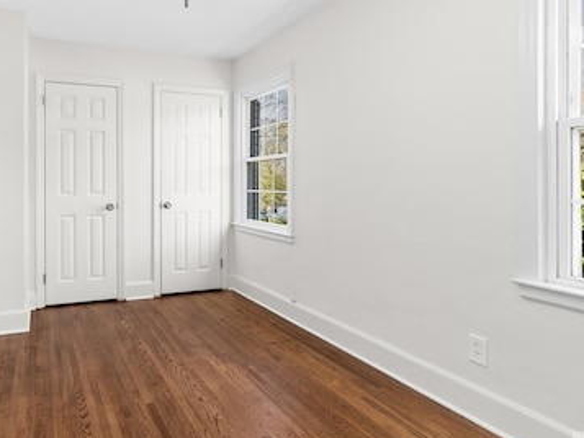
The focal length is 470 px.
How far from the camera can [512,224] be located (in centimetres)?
224

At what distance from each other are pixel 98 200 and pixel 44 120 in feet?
2.83

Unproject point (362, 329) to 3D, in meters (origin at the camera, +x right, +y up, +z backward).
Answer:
(0.41, -0.68, -3.14)

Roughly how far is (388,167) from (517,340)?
1103mm

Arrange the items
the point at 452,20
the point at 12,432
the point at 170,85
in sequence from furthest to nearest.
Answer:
the point at 170,85, the point at 452,20, the point at 12,432

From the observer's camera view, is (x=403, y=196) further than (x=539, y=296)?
Yes

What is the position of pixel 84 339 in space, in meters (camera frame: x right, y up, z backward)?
(-1.50, -0.86, -3.24)

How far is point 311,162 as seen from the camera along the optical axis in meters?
3.59

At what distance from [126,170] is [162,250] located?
2.82 feet

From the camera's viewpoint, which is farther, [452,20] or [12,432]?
[452,20]

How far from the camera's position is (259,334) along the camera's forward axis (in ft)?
11.6

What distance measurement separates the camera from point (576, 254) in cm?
215

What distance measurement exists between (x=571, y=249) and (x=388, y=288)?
1.01 meters

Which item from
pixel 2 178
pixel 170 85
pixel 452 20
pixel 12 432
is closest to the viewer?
pixel 12 432

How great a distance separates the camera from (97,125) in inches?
160

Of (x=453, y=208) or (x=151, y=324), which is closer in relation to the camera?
(x=453, y=208)

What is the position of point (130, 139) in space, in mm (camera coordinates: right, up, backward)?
(-1548, 756, -4224)

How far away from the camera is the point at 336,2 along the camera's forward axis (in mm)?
3219

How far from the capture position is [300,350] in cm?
324

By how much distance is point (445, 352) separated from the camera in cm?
259

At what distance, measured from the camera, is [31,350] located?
2.97 metres

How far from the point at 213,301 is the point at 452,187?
8.59 ft

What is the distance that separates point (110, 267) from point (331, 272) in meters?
2.14
